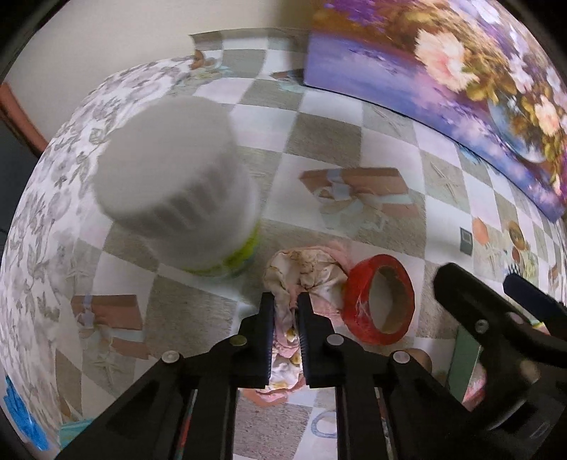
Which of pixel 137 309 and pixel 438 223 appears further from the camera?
pixel 438 223

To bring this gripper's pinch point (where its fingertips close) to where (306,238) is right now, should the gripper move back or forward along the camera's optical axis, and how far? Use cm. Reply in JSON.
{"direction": "forward", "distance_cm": 2.3}

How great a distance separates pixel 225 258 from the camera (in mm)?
91

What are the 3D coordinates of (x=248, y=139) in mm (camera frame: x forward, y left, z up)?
(181, 31, 95)

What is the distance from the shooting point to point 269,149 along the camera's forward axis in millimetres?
177

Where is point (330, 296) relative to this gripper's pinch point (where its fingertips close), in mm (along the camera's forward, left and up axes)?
(-1, -30, 2)

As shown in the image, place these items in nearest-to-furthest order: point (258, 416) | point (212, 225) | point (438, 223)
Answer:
point (212, 225), point (258, 416), point (438, 223)

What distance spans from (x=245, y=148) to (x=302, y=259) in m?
0.113

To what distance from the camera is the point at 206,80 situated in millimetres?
217

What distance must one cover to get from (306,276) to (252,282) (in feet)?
0.123

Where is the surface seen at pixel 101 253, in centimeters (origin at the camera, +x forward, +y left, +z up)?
(14.5, 16.2, -0.9)

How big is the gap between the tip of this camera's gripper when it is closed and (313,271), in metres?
0.026

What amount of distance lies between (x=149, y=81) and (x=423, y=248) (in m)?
0.432

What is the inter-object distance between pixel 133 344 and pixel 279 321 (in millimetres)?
119

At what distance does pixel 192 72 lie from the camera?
0.227m

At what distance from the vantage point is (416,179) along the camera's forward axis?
6.78 inches

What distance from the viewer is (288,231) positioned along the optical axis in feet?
0.508

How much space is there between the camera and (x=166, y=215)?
2.05 inches

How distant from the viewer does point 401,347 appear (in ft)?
0.427

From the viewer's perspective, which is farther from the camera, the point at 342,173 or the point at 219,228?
the point at 342,173

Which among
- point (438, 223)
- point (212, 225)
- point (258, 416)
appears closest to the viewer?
point (212, 225)

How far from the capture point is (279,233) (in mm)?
154

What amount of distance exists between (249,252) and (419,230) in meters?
0.141

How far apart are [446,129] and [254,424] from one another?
1.192 ft

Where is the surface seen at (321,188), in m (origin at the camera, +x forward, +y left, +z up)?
(0.166, -0.031, 0.043)

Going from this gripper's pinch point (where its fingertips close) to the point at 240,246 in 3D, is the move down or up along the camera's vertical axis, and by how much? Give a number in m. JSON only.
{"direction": "up", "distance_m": 0.033}
